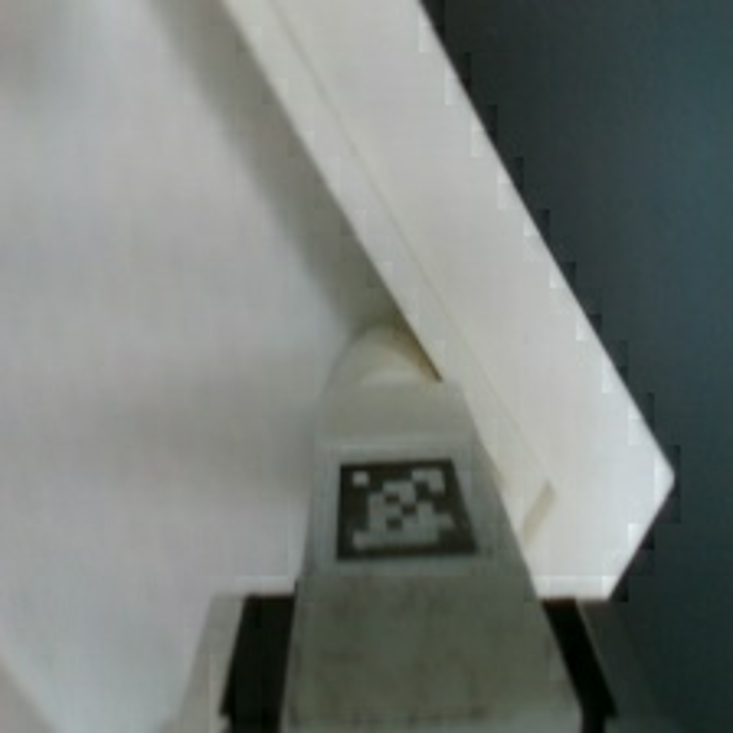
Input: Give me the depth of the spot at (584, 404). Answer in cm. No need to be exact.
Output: about 12 centimeters
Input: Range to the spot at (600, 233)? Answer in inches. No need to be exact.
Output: about 5 inches
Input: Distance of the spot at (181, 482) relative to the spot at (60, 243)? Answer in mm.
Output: about 46 millimeters
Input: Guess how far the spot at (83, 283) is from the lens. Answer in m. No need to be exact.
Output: about 0.13 meters
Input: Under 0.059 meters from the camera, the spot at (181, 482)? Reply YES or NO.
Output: NO
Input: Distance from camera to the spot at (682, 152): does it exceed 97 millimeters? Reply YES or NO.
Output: YES
